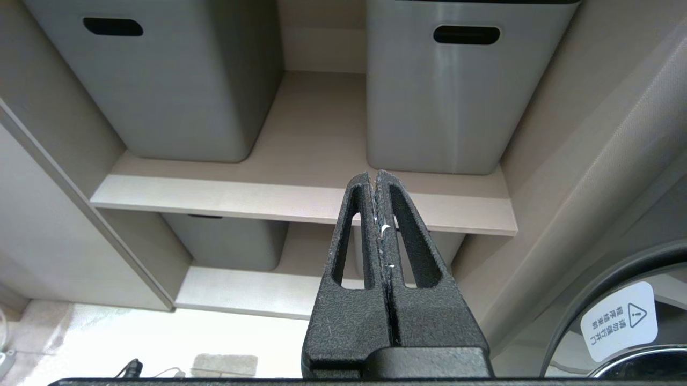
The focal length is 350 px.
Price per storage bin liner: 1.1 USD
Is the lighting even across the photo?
No, the floor at the lower left is very bright while the shelves are dimmer.
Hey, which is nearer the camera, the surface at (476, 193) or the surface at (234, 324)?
surface at (476, 193)
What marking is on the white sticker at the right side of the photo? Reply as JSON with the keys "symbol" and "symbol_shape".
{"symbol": "exclamation mark warning sign", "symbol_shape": "triangle"}
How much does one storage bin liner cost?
One storage bin liner costs 1.1 USD.
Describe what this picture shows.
A black two-fingered gripper points towards pale shelves holding grey bins with oval handle holes, with a round-doored appliance partly visible at the right.
